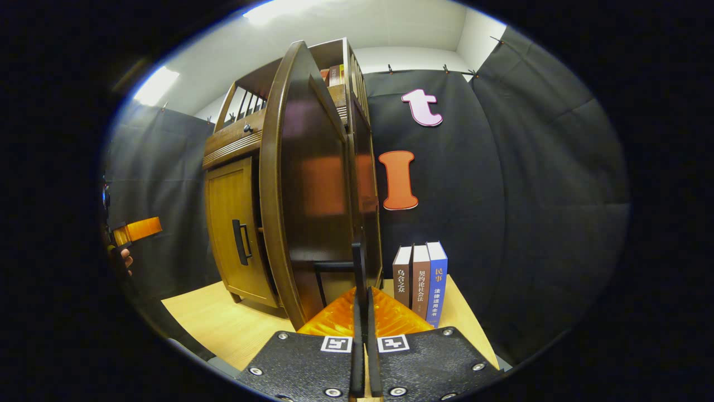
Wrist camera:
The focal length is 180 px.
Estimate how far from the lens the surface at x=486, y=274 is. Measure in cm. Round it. 74
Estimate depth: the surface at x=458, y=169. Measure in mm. 809
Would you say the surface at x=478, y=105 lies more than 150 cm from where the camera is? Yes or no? no
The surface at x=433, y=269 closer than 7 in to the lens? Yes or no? no
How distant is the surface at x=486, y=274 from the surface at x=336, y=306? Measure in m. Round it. 1.04
